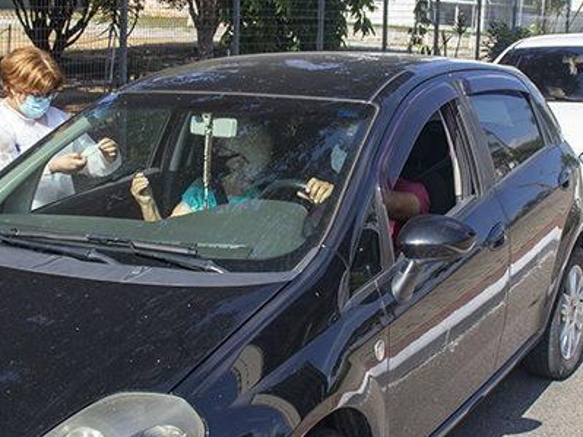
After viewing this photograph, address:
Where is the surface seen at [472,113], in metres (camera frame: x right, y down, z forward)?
(0.80, -0.46, 4.05)

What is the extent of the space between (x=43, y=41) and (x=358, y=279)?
6800 mm

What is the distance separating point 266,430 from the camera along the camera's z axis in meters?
2.46

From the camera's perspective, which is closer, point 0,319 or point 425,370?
point 0,319

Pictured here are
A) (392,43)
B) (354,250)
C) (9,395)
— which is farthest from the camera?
(392,43)

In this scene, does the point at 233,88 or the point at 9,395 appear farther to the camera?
the point at 233,88

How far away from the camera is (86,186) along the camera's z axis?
386 cm

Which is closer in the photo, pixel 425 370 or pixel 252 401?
pixel 252 401

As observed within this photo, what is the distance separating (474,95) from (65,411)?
252cm

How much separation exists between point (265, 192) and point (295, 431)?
3.33 feet

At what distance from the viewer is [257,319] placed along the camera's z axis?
2651mm

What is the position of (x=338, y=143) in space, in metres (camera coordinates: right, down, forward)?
(0.17, -0.27, 3.33)

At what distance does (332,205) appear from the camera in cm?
310

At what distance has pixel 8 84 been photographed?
15.5 feet

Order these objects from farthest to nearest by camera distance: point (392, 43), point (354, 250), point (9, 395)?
point (392, 43)
point (354, 250)
point (9, 395)

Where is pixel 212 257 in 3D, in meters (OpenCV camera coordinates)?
(-0.25, 0.13, 3.03)

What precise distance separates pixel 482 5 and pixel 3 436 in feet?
57.4

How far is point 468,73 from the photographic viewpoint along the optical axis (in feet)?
13.9

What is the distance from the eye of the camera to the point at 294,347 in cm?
266

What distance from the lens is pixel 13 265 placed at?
121 inches

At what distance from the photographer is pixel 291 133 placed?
3.44 metres

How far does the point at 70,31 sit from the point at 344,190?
6693 millimetres

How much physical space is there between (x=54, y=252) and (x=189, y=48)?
823 cm
